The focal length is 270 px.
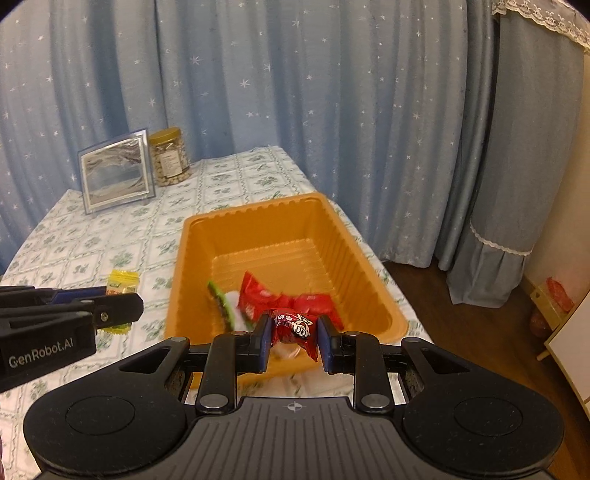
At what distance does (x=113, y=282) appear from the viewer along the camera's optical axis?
159 mm

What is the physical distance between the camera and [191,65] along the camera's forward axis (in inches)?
25.47

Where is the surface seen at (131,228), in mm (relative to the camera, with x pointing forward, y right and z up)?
(502, -339, 58)

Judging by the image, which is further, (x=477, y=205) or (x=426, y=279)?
(x=426, y=279)

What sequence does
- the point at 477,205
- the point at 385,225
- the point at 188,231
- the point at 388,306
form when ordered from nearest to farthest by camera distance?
1. the point at 388,306
2. the point at 188,231
3. the point at 477,205
4. the point at 385,225

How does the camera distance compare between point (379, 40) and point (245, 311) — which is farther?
point (379, 40)

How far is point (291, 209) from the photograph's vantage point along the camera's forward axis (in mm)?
409

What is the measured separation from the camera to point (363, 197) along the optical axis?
99.6 centimetres

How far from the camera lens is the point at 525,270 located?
115.8 centimetres

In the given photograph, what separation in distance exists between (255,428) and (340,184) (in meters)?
1.065

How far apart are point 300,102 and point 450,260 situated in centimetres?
106.8

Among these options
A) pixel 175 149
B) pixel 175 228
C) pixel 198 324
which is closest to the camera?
pixel 198 324

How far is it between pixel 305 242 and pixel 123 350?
0.304 metres

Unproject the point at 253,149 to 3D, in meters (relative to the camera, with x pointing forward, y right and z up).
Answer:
(0.799, -0.124, 0.326)

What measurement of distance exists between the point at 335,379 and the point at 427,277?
1.319 metres

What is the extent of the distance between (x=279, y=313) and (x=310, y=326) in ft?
0.063

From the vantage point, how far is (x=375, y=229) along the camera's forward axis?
1.250m

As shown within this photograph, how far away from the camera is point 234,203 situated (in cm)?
53.3

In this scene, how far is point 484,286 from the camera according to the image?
1.098 m

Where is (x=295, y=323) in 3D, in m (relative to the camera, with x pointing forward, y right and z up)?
(0.133, 0.000, -0.033)

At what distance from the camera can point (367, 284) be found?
0.879ft

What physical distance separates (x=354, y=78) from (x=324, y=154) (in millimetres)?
307
